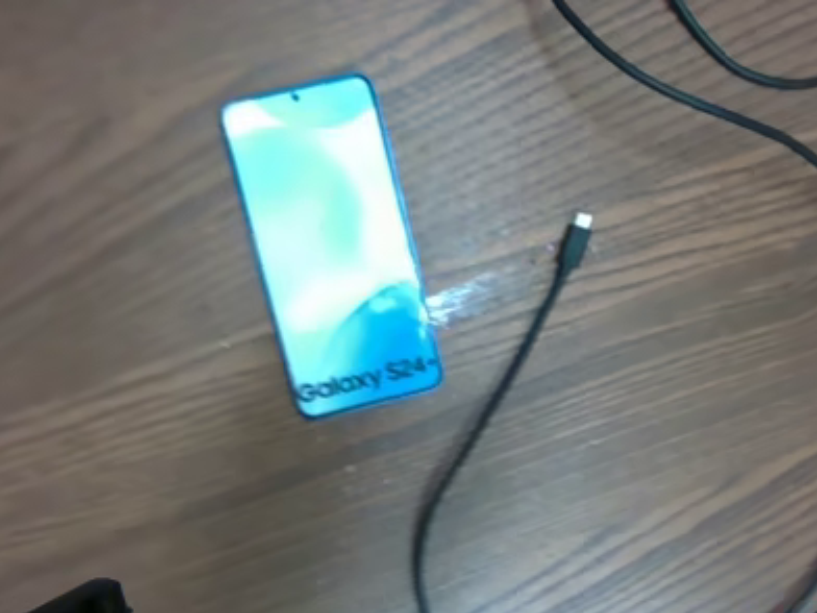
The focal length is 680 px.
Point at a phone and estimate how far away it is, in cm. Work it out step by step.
Pixel: (307, 142)
Edges: (293, 87), (372, 403)
Span in the image = sqrt((372 - 293)^2 + (403 - 87)^2) = 326 px
True span ≈ 15.6 cm
Depth = focal length * true span / span in the image = 680 * 15.6 / 326 = 32.5 cm
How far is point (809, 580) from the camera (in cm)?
38.4
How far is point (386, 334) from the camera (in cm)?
33.8
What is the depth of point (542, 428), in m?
0.359
